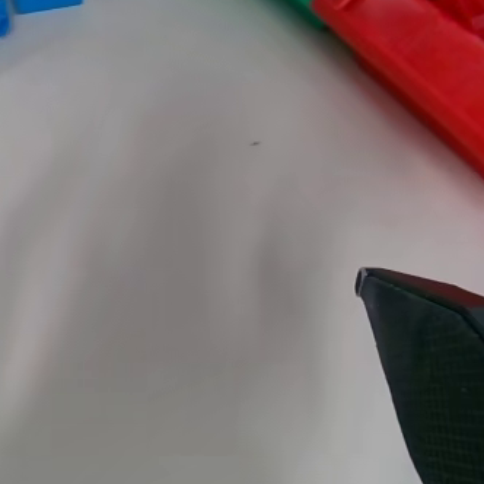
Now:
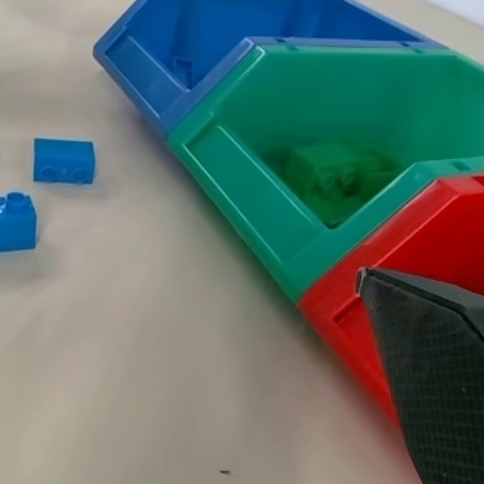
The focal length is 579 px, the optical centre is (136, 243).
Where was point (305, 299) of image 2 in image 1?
out of view
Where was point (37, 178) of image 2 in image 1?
out of view
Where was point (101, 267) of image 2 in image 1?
[124, 5]
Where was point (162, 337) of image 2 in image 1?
[190, 54]
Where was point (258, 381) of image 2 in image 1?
[279, 79]
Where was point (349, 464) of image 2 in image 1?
[361, 130]
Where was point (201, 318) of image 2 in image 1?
[223, 37]
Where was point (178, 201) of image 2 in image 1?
out of view
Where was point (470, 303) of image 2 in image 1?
on the gripper
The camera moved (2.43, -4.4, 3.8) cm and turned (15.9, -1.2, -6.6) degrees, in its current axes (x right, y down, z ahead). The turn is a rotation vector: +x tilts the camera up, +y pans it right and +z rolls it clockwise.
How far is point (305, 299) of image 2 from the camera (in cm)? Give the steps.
In image 1: out of view, so can't triangulate
Depth ≈ 21.0 cm
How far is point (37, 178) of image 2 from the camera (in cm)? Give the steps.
In image 1: out of view, so can't triangulate
Depth ≈ 29.5 cm
